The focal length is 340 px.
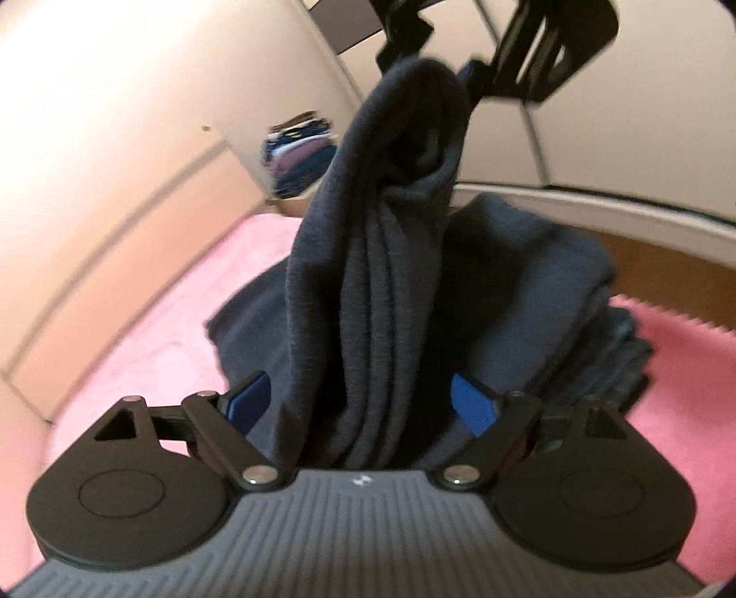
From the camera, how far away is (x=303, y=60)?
4.616ft

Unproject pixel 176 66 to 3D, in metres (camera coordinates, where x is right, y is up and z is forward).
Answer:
(-0.852, 1.067, 1.052)

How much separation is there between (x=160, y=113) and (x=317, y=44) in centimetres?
90.4

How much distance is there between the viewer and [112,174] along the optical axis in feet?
3.24

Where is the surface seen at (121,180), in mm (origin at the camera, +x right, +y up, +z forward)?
(-974, 500, 1015)

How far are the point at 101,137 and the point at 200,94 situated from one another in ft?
1.58

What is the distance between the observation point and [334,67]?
1417 millimetres

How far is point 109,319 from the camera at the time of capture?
100.3cm

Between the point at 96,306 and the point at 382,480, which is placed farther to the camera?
the point at 96,306

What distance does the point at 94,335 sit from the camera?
96.7 centimetres

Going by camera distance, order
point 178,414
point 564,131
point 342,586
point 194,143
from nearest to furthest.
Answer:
point 342,586
point 178,414
point 564,131
point 194,143

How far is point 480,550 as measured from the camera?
4.2 cm

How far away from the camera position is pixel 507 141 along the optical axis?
1.11 metres

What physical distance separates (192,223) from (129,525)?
1344 millimetres

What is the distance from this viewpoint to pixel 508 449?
0.227 ft

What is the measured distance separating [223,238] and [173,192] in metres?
0.29

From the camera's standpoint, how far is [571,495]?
0.05 metres

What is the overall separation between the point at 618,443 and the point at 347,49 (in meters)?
1.73

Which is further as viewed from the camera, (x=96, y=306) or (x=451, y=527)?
(x=96, y=306)

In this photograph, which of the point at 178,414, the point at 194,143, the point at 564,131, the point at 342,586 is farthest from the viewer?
the point at 194,143

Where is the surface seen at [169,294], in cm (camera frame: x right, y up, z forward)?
(-75.2, 4.8, 113.3)

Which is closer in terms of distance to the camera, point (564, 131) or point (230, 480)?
point (230, 480)

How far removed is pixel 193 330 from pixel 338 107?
4.618 ft
